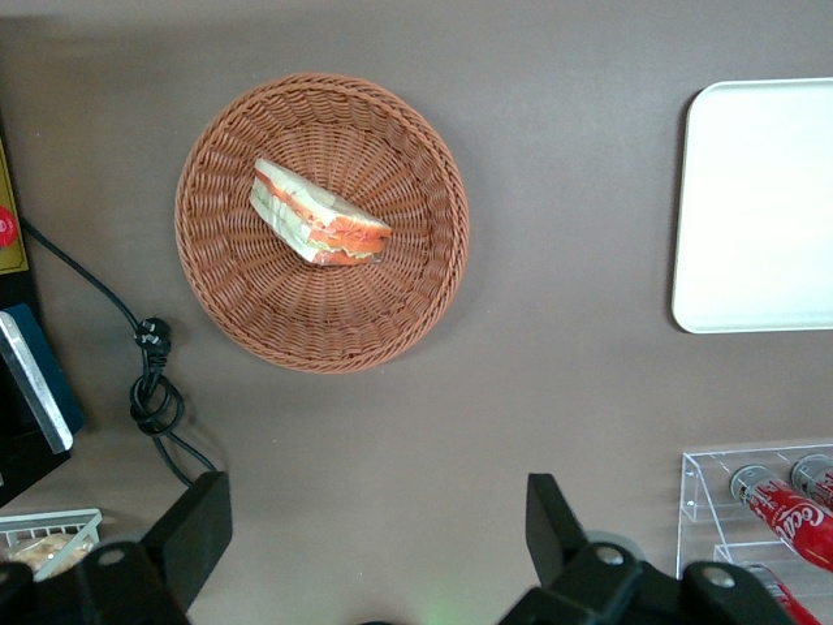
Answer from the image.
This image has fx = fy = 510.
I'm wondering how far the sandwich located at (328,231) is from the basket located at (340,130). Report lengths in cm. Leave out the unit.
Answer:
14.4
